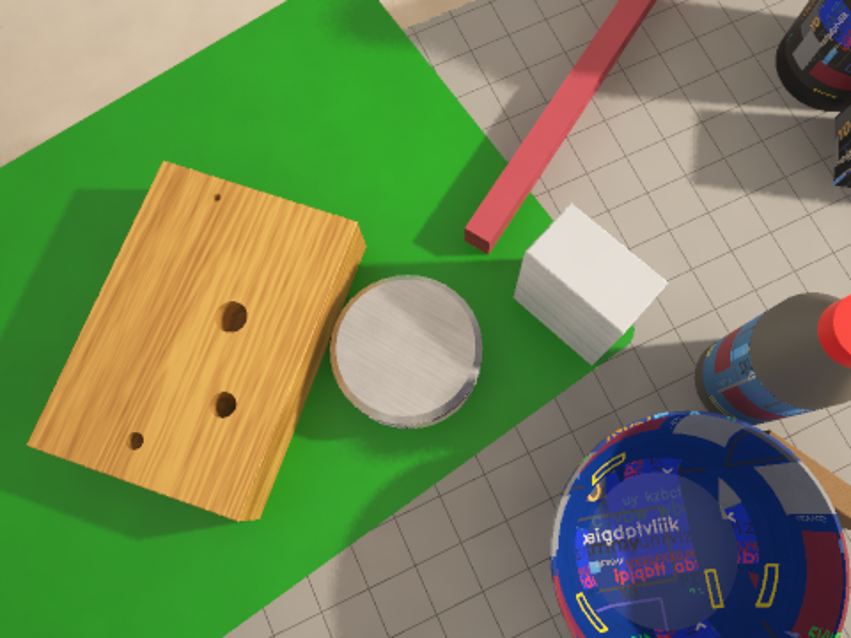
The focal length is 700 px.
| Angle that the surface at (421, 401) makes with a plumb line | 90° |
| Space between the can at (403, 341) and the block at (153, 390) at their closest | 7 mm |
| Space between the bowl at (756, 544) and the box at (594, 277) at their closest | 40 mm |
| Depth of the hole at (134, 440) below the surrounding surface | 15 mm |
